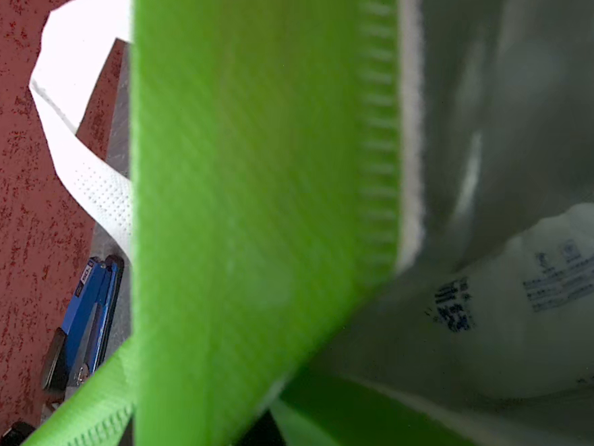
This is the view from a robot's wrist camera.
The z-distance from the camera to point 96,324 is 50.9 centimetres.
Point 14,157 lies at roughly 55.2 centimetres from the camera.
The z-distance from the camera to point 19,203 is 56.1 centimetres.
